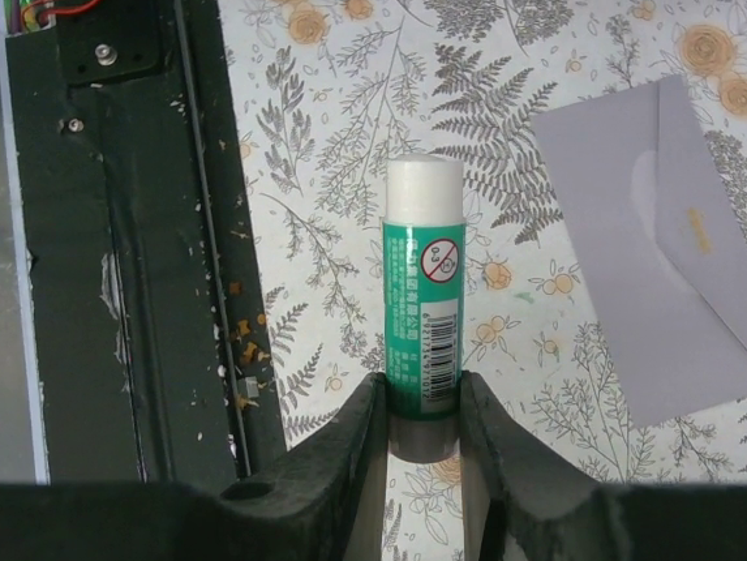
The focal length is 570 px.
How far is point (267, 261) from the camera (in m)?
0.377
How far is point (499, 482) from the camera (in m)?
0.079
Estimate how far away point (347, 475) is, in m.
0.082
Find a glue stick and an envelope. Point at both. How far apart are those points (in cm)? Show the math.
Glue stick: at (423, 223), depth ≈ 12.2 cm
Envelope: at (699, 354), depth ≈ 36.0 cm
Difference across the image ≈ 18.1 cm
Depth difference = 36.0 - 12.2 = 23.8 cm
Straight-line distance = √(difference across the image² + depth difference²) = √(18.1² + 23.8²) = 29.9 cm
